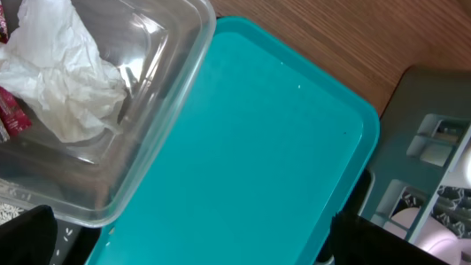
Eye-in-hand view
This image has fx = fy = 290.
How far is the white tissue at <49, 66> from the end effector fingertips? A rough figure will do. 21 cm
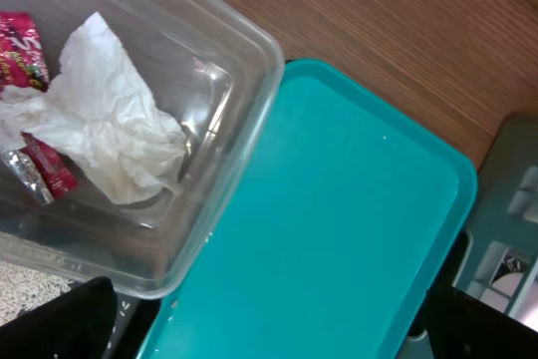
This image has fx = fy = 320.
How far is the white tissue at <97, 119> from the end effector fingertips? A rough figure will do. 20 cm
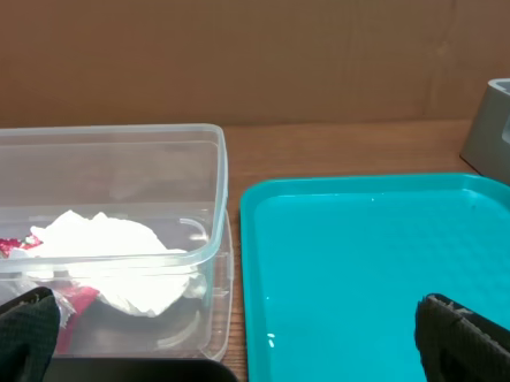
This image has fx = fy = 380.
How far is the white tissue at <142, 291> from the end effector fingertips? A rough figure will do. 14 cm
